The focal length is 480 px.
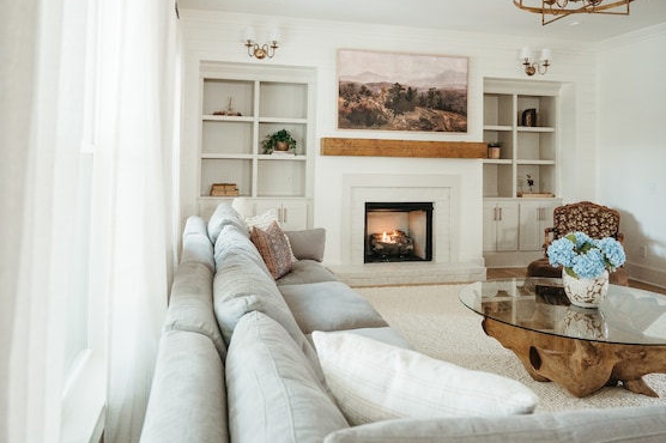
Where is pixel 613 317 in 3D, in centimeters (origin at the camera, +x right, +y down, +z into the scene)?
(149, 51, 262)

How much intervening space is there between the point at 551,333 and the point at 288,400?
77.6 inches

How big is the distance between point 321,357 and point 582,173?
20.7ft

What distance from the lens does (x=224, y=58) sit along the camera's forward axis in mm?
5195

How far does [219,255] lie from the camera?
2.22m

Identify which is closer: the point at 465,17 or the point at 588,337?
the point at 588,337

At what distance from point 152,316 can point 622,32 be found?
6385 mm

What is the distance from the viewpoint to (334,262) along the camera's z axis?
219 inches

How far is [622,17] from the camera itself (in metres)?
5.25

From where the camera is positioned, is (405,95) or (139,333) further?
(405,95)

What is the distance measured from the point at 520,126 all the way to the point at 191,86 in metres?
4.53

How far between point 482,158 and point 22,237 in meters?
5.89

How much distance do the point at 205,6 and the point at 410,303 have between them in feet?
12.0

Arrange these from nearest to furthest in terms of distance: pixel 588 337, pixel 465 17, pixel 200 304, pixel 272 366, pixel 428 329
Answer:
pixel 272 366, pixel 200 304, pixel 588 337, pixel 428 329, pixel 465 17

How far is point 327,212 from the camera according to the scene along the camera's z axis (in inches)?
218

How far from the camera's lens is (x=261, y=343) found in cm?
106

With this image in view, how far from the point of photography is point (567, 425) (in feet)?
2.41

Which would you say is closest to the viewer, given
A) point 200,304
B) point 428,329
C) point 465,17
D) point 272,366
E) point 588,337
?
point 272,366

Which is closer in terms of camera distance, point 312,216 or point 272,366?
point 272,366

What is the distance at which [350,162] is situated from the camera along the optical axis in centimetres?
557

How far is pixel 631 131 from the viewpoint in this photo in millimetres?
5940

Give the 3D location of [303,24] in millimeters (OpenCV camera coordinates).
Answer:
(-331, -2199, 5343)

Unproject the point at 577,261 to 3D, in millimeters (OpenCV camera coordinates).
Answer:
(1345, 221, 2695)
